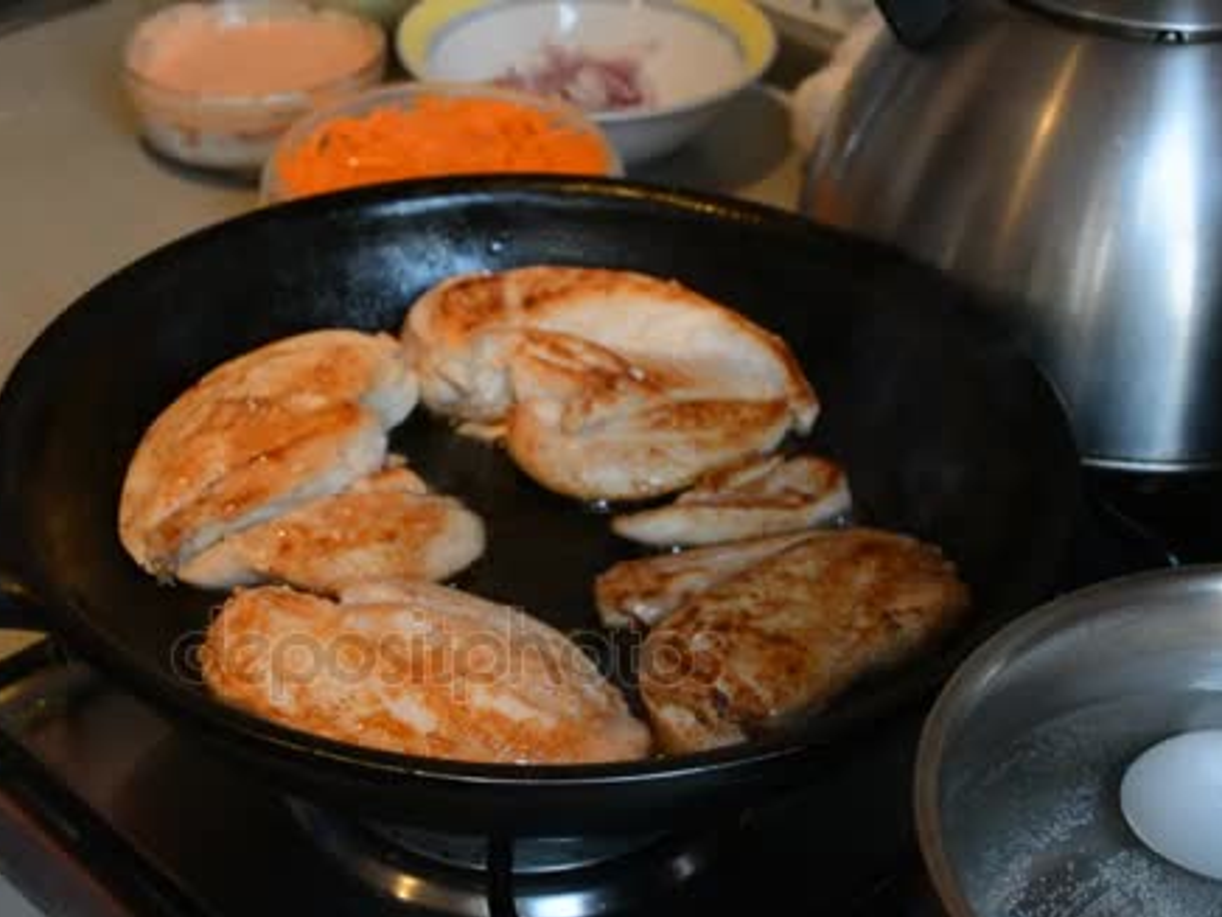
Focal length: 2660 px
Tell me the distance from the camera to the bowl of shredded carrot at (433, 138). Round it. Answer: ~100 centimetres.
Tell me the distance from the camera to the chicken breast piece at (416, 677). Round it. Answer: ~75 centimetres.
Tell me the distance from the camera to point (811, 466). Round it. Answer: ~84 centimetres.
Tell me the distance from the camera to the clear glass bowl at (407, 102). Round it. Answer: ~103 centimetres.
